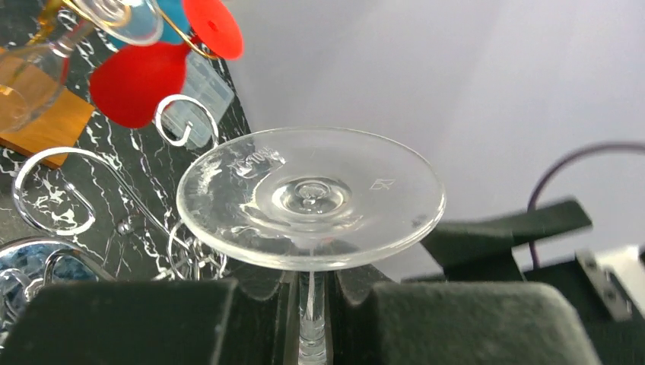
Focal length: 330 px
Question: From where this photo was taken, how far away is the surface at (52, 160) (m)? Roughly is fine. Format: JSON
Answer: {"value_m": 0.46}

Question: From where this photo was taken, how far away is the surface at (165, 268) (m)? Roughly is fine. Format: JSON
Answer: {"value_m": 0.58}

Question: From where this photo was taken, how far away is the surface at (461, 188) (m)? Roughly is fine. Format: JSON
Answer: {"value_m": 0.71}

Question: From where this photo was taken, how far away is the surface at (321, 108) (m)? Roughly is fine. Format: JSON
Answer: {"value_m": 0.82}

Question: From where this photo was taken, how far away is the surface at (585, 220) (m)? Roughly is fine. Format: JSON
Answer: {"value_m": 0.21}

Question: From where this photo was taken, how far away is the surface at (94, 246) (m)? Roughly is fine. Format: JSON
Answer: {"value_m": 0.49}

